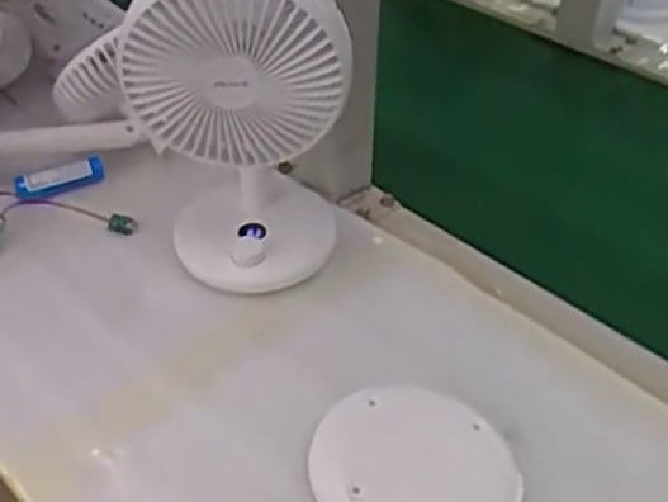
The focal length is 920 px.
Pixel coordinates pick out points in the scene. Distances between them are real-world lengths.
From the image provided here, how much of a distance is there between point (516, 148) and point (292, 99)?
59.9 centimetres

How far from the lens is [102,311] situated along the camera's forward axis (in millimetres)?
643

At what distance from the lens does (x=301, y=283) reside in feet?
2.01

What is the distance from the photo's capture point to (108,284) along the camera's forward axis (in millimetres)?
641

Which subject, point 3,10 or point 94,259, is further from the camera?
point 3,10

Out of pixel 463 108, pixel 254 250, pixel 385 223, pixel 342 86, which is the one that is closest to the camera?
pixel 342 86

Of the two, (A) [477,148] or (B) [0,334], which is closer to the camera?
(B) [0,334]

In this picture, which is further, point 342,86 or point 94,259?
point 94,259

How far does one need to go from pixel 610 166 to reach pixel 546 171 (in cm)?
7.5

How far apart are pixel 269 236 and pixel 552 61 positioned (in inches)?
17.67

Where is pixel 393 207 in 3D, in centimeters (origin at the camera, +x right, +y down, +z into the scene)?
(4.4, -3.2, 68.7)

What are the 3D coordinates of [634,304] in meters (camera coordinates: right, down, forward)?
(0.373, 0.067, 1.171)

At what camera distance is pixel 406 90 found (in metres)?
1.04

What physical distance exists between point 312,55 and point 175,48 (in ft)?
0.25

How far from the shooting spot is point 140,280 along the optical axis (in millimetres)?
632

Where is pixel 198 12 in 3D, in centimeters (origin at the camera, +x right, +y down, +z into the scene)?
(-7.4, -12.9, 49.3)

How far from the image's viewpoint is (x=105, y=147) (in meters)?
0.71

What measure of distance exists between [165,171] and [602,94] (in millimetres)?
492

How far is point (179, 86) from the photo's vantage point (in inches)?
20.54

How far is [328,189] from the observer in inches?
27.99

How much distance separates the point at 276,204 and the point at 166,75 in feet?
0.51

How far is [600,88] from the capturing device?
959mm

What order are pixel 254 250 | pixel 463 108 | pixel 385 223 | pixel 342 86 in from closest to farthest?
pixel 342 86
pixel 254 250
pixel 385 223
pixel 463 108
